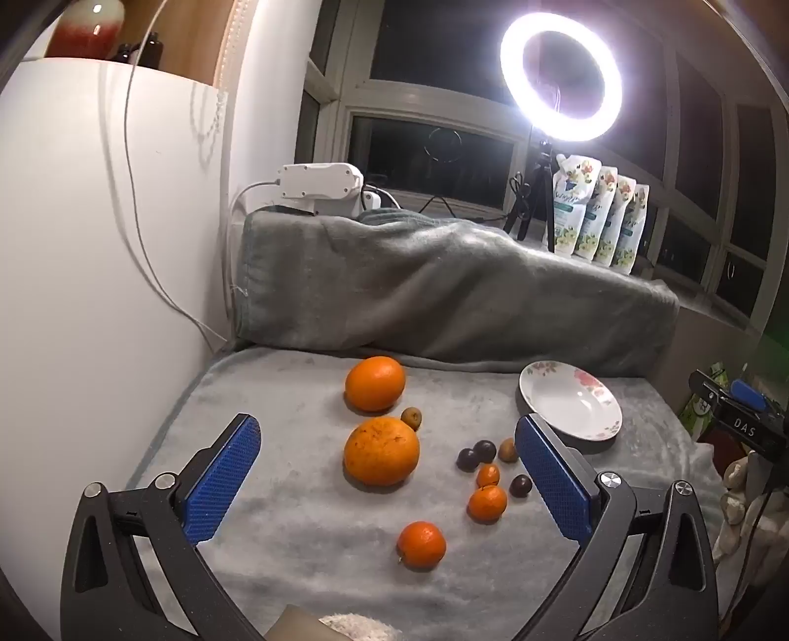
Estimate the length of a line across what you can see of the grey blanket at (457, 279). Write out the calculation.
True span ≈ 22.4 cm
Edge pixels: (446, 367), (465, 221)
Span in the image = √((465 - 446)² + (367 - 221)²) = 147 px
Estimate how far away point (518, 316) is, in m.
0.42
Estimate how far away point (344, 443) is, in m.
0.31
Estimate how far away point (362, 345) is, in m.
0.46
